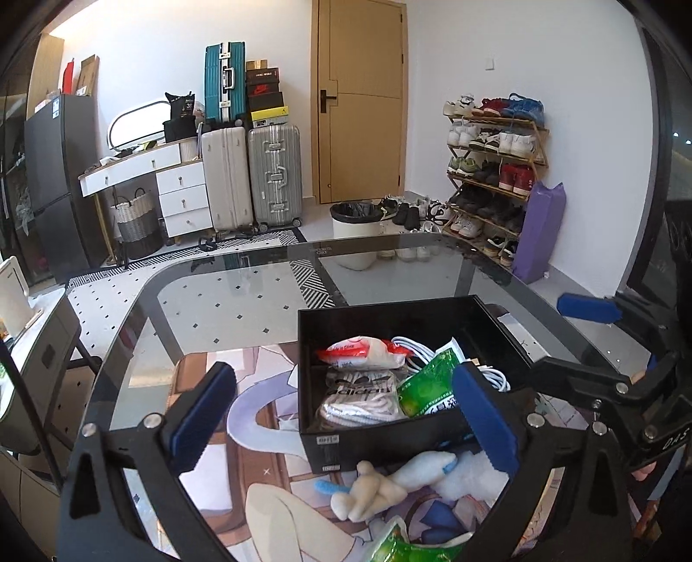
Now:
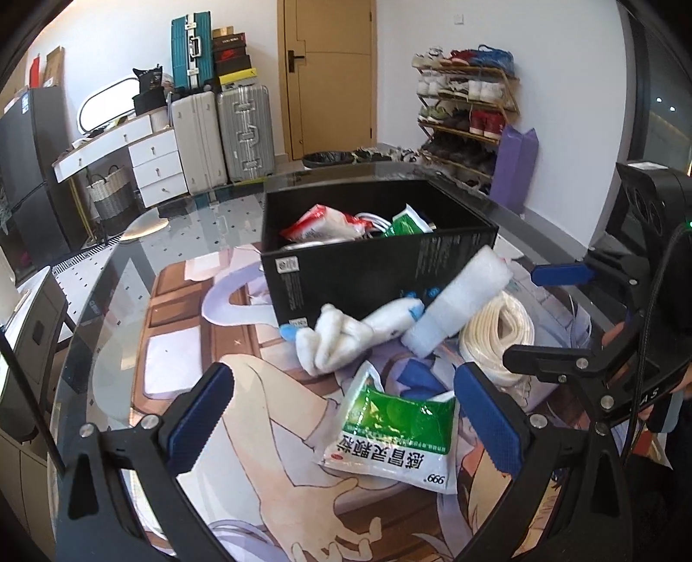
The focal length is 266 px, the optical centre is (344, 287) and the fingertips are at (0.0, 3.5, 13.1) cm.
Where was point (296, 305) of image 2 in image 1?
[331, 459]
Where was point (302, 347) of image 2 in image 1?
[337, 505]
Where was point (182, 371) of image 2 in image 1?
[209, 494]
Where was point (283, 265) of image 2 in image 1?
[324, 440]
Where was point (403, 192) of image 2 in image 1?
[448, 309]
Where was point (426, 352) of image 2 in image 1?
[452, 499]
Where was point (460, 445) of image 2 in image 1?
out of view
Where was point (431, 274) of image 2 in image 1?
[469, 427]
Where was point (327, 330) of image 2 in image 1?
[363, 495]
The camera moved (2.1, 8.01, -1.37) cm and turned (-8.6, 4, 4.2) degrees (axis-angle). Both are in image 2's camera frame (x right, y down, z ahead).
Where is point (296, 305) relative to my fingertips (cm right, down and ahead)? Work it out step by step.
Match in image 1: (331, 459)
Lens distortion: too large to triangulate
Depth by eye: about 17.9 cm
Right of the camera = (x - centre x) * depth / focal length = (296 - 344) * 17.9 / 266 = -3.2 cm
Down from the camera = (y - centre y) * depth / focal length = (305 - 287) * 17.9 / 266 = 1.2 cm
Offset = (right, down, depth) - fingertips = (-3.2, 1.2, 17.9) - (0.0, 3.5, 13.1) = (-3.2, -2.3, 4.8) cm
Between the fingers? no
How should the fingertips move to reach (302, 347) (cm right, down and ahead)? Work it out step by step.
Match in image 1: (337, 505)
Lens distortion: too large to triangulate
Depth by eye: about 15.6 cm
Right of the camera = (x - centre x) * depth / focal length = (302 - 344) * 15.6 / 266 = -2.5 cm
Down from the camera = (y - centre y) * depth / focal length = (347 - 287) * 15.6 / 266 = 3.5 cm
Offset = (right, down, depth) - fingertips = (-2.5, 3.5, 15.6) - (0.0, 3.5, 13.1) = (-2.5, 0.0, 2.5) cm
Between the fingers? no
